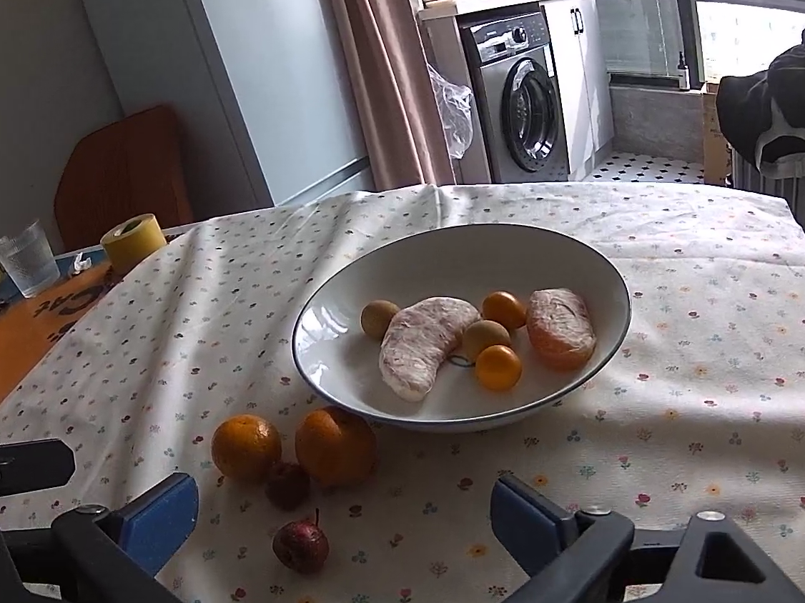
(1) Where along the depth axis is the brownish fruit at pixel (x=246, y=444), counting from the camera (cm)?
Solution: 28.1 cm.
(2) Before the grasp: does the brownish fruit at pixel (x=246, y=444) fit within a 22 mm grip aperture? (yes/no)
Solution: No.
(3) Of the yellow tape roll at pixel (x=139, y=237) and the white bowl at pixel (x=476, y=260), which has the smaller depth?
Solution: The white bowl.
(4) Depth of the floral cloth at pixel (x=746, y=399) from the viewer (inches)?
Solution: 9.1 in.
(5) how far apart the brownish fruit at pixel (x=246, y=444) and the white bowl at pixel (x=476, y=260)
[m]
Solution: 0.217 m.
